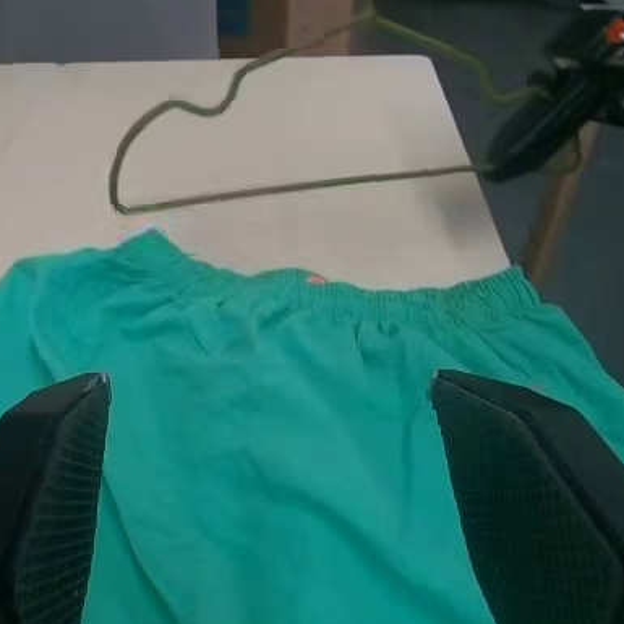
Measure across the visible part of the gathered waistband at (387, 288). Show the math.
True size: about 22.5 cm
Opposite edges: (121, 261), (538, 304)
Size in pixels = sqrt((538 - 121)^2 + (304 - 261)^2) = 419 px
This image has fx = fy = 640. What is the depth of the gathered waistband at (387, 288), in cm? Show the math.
Depth = focal length * true size / size in pixels = 640 * 22.5 / 419 = 34.4 cm
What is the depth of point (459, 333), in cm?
32.1
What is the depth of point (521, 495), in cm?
7.6
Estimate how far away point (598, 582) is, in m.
0.062
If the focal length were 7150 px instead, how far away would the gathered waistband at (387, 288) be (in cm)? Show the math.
Depth = focal length * true size / size in pixels = 7150 * 22.5 / 419 = 383.9 cm
